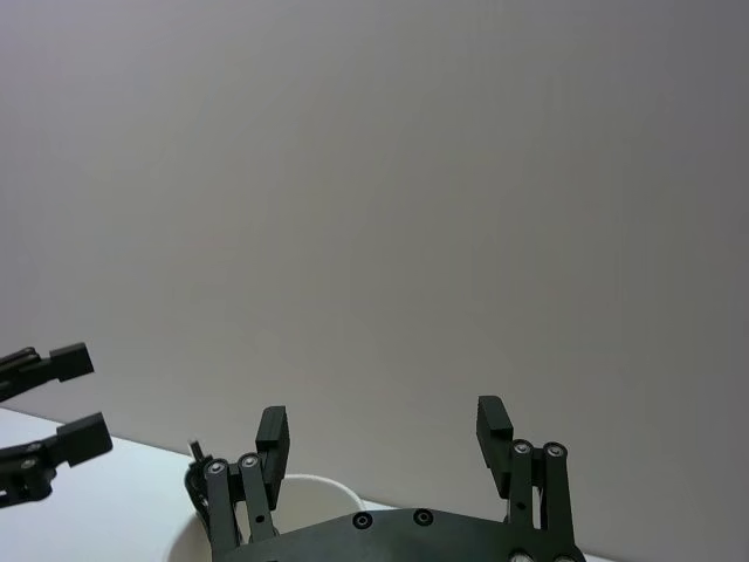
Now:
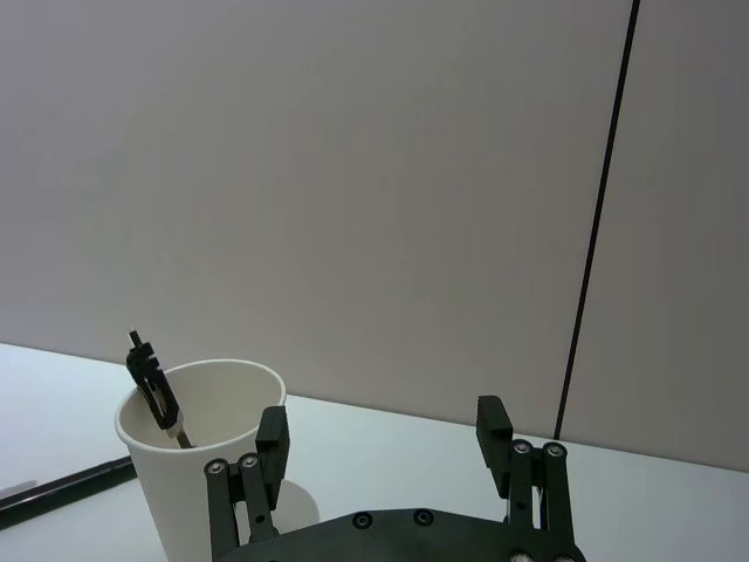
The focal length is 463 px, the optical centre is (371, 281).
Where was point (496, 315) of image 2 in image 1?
[639, 417]
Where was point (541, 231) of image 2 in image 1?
[693, 308]
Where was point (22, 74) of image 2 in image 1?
[133, 181]
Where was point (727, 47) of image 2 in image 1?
out of view
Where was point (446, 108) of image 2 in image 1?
[553, 170]
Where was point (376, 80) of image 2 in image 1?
[467, 147]
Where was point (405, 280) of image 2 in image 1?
[515, 373]
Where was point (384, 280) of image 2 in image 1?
[489, 373]
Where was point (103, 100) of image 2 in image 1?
[198, 196]
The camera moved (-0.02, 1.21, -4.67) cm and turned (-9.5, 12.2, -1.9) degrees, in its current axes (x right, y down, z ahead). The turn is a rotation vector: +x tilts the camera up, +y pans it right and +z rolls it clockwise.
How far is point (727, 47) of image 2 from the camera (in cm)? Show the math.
In image 1: out of view, so can't triangulate
Depth ≈ 27.1 cm
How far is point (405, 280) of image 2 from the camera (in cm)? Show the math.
In image 1: (515, 373)
Lens distortion: small
Without the rotation = (515, 373) rotated by (9.5, -12.2, 1.9) degrees = (409, 296)
Shift in y = 296 − 280 = 16 px
Pixels from centre = 296 − 281 = 15 px
Depth = (focal length × move down − pixels from centre × move ahead) / shift = (463 × 1.21 − 15 × (-4.67)) / 16 = (560.23 − (-70.05)) / 16 = 630.28 / 16 = 39.4 cm
